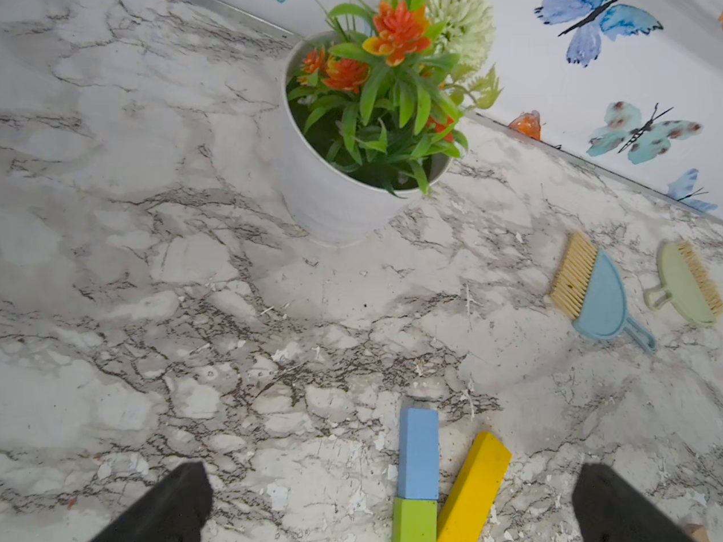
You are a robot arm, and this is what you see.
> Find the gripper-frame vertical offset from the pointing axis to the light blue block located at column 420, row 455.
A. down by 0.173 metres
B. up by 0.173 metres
A
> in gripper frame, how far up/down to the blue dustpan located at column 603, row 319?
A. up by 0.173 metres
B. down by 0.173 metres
B
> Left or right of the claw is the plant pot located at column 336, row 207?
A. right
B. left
B
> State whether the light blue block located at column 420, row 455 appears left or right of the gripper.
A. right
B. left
A
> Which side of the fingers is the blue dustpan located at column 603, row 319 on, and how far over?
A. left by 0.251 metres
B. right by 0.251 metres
B
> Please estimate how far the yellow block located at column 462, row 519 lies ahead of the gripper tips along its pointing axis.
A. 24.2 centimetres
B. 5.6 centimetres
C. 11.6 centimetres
C
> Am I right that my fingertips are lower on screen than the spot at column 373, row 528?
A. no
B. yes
A
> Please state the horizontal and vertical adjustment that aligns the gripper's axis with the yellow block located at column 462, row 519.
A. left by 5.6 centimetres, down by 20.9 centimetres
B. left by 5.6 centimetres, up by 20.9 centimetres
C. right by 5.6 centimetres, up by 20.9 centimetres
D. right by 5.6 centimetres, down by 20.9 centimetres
D
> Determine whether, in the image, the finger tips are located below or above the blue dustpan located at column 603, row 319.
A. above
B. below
B
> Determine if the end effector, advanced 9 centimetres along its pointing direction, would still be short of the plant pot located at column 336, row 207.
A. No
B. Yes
B
